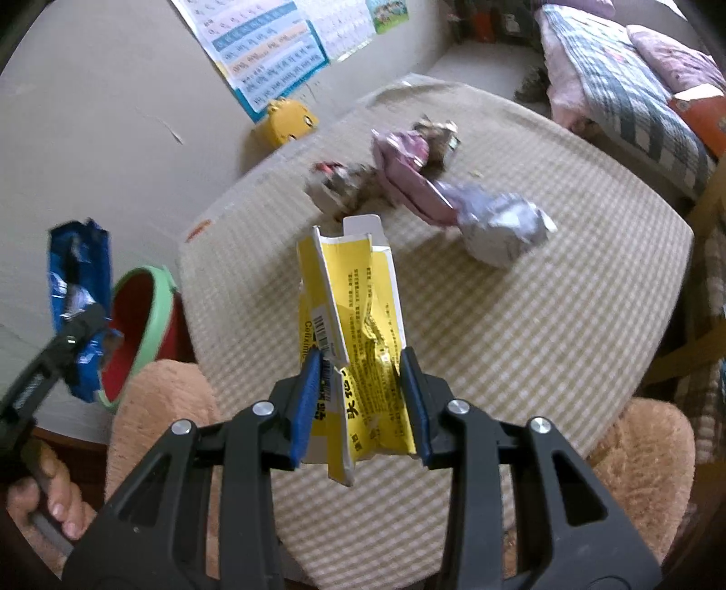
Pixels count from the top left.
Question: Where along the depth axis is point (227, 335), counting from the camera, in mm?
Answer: roughly 266 mm

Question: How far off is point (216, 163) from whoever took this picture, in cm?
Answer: roughly 59.1 cm

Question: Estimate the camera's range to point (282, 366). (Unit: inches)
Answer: roughly 9.1 in

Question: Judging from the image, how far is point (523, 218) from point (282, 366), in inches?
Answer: roughly 8.9 in

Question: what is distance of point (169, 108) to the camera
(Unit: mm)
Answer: roughly 419 mm

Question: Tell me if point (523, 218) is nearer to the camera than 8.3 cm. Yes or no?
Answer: no

